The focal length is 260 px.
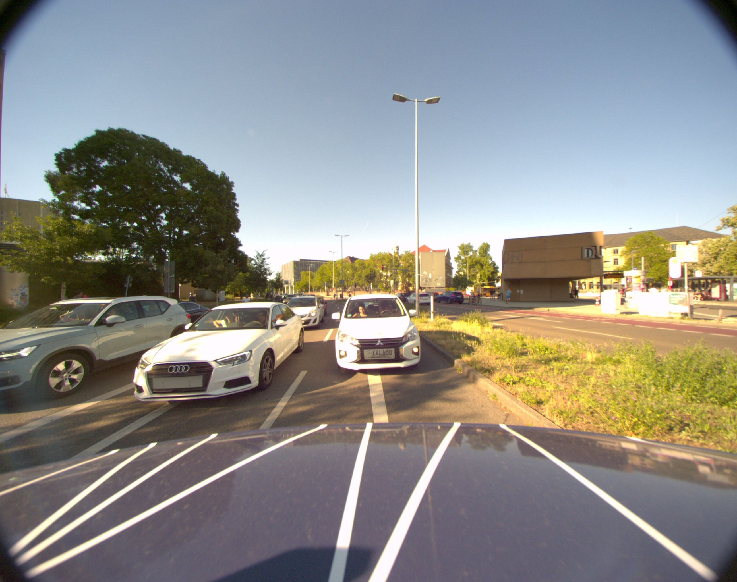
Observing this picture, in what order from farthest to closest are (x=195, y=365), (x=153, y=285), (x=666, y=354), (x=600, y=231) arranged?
1. (x=153, y=285)
2. (x=600, y=231)
3. (x=666, y=354)
4. (x=195, y=365)

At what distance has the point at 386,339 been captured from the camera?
4.67 m

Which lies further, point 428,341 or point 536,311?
point 536,311

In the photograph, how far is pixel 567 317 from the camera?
48.6ft

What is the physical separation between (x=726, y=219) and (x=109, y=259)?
116m

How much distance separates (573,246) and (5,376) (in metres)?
36.8

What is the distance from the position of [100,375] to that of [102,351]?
46 centimetres

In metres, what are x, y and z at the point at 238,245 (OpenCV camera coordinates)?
(-16.54, -6.08, 32.54)

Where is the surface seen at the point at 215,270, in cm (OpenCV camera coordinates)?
(-1231, -185, 2065)

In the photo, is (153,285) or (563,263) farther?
(153,285)

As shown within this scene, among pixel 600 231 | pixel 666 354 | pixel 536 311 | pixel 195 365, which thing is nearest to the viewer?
pixel 195 365

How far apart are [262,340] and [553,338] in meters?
9.54

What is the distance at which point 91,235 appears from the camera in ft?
33.6

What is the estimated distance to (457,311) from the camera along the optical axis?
20.9m

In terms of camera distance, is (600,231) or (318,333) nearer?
(318,333)

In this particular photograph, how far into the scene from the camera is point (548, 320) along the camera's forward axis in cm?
1403

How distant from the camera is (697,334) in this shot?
29.9 feet

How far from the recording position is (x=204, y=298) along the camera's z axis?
43.1 metres

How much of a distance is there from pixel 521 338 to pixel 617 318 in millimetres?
8826

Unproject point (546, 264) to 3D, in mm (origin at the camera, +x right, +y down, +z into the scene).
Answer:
(19699, -3297, 28905)

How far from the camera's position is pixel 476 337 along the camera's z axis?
8.47 metres

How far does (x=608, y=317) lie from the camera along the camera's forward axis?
1416cm

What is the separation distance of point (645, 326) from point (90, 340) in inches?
701
